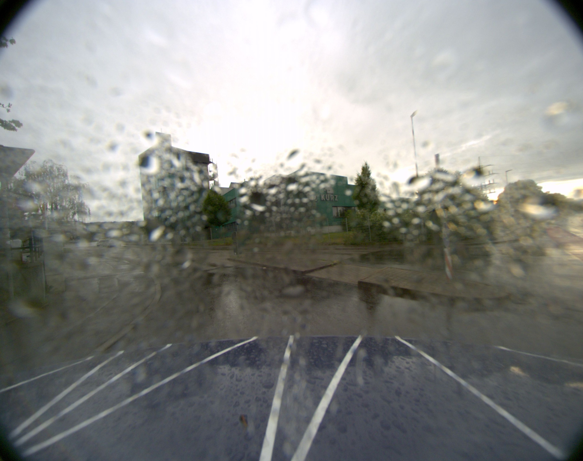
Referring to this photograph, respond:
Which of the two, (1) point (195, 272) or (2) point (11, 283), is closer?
(2) point (11, 283)

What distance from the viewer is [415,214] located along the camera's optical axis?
16610 millimetres

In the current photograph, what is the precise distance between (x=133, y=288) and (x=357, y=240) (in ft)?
45.3

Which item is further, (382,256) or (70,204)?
(70,204)

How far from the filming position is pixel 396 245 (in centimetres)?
1577

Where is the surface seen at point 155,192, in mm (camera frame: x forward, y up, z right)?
(45463, 8940, -30329)

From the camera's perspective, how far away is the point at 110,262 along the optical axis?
13158 millimetres

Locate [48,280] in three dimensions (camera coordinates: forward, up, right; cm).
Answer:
(498, -117, -594)

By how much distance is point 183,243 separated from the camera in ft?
106

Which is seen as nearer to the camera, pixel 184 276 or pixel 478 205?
pixel 184 276

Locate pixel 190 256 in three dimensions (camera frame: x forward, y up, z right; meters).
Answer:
(15.30, -1.74, -7.63)

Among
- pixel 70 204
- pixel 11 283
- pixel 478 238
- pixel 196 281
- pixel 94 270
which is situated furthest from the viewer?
pixel 70 204

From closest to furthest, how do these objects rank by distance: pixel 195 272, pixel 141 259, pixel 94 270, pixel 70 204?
pixel 195 272, pixel 94 270, pixel 141 259, pixel 70 204

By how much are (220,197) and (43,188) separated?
25719 mm

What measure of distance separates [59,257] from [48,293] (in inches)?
34.3

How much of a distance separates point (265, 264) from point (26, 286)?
266 inches

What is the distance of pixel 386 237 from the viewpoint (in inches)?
723

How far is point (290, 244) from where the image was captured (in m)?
18.8

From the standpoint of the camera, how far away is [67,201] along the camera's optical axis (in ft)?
98.6

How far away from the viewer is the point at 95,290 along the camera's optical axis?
5.74 meters

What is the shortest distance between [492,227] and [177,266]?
3407cm

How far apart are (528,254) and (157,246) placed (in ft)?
149

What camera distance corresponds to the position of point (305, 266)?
27.9 feet
